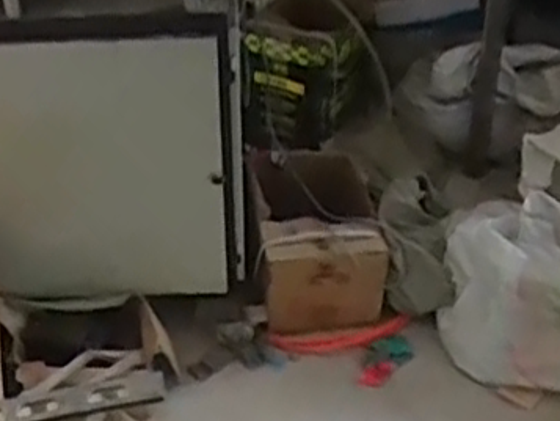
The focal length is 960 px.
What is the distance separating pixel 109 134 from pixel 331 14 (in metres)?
0.73

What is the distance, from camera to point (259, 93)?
2.32 metres

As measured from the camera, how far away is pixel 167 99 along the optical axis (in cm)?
165.2

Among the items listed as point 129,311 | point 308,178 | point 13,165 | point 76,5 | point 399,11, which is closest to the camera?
point 76,5

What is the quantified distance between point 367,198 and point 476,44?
52.0 centimetres

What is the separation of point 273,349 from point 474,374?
1.331 ft

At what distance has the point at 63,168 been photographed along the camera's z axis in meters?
1.76

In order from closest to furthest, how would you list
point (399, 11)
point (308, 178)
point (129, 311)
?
point (129, 311) → point (308, 178) → point (399, 11)

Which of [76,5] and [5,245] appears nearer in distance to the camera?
[76,5]

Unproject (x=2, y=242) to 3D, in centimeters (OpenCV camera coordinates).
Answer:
(-54.3, 6.3, 186.1)

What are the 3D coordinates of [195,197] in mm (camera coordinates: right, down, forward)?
(-162, -25, 1832)

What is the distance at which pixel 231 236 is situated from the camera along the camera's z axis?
6.258ft

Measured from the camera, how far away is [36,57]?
158.9 centimetres

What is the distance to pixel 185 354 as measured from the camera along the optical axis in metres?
2.05

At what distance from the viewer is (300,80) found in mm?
2278

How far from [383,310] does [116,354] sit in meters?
0.57

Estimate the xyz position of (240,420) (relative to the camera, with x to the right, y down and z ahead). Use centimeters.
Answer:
(-7.6, 40.6, 186.6)

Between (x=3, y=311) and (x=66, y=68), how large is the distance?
0.56m

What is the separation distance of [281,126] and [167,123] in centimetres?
69.5

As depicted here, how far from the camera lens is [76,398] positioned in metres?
1.41

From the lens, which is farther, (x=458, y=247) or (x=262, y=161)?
(x=262, y=161)

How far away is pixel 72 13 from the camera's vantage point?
1585 mm

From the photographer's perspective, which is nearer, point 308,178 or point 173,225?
point 173,225
